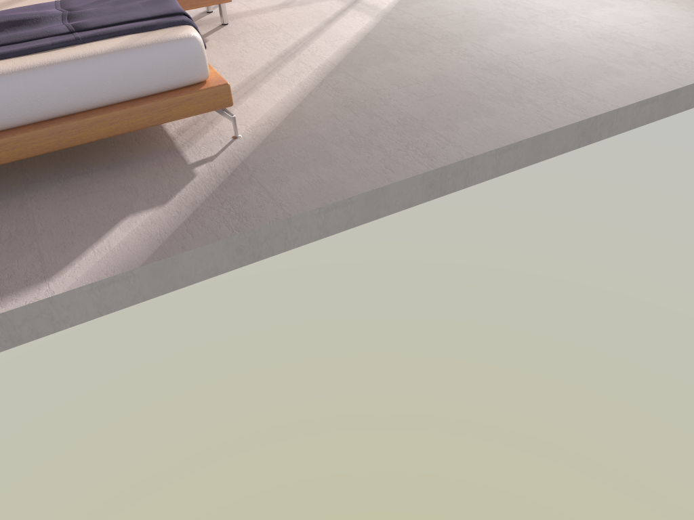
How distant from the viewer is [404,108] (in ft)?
11.3

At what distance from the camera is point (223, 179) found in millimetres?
2923

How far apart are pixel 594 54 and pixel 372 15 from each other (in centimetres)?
178

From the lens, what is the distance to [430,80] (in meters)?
3.75

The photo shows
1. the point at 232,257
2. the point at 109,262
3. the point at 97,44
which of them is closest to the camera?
the point at 109,262

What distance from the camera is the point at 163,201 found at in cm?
279

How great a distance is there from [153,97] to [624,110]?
2539 millimetres

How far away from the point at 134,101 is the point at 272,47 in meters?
1.69

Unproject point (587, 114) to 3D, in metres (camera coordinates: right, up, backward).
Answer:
(1.31, 0.79, -3.28)

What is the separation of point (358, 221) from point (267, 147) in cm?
70

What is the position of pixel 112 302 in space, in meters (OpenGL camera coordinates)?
(-0.95, -0.17, -2.44)

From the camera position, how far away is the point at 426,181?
9.60ft

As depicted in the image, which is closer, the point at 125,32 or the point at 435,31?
the point at 125,32

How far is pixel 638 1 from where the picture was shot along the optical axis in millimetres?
4788

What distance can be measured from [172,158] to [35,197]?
67cm

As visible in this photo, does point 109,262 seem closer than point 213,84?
Yes

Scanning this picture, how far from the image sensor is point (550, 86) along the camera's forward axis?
3597 millimetres

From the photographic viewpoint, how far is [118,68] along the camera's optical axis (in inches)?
111

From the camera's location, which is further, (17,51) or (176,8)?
(176,8)

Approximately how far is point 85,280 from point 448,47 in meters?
2.96

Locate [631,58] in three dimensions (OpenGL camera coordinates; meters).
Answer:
(1.83, 1.30, -3.87)

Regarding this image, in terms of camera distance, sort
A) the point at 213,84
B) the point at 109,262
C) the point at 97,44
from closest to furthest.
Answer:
the point at 109,262 → the point at 97,44 → the point at 213,84

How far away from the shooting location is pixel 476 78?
12.3ft
